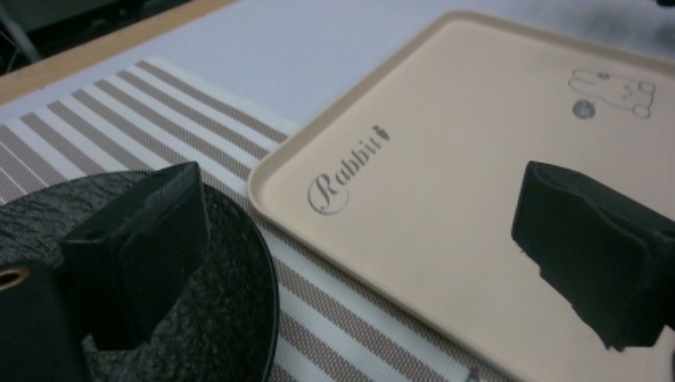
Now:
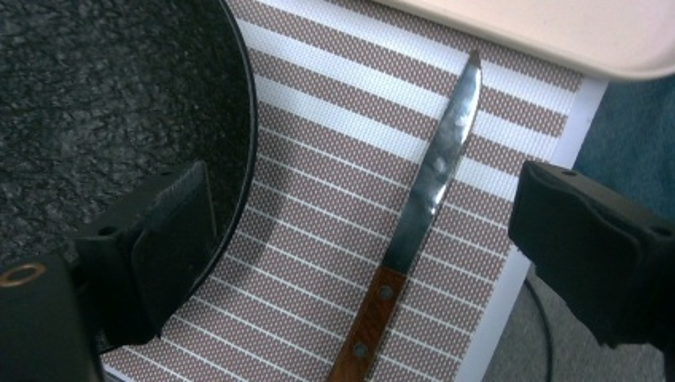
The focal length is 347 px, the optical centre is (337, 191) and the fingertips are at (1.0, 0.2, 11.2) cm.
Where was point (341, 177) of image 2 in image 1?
out of view
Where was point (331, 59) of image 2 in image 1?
[355, 346]
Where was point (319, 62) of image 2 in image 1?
[341, 345]
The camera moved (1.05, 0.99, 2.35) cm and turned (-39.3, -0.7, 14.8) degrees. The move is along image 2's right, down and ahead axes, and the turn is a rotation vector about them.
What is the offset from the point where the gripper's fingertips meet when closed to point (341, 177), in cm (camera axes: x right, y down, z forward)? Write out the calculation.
In image 1: out of view, so can't triangulate
Depth ≈ 16.3 cm
Right of the camera = (x - centre x) · depth / focal length = (341 - 337) · 16.3 / 347 = 0.2 cm
Down from the camera = (y - centre y) · depth / focal length = (177 - 191) · 16.3 / 347 = -0.7 cm
Offset = (right, down, depth) - fingertips = (0.2, -0.7, 16.3) - (1.0, 0.2, 11.2) = (-0.8, -0.9, 5.1) cm
Between the fingers? no
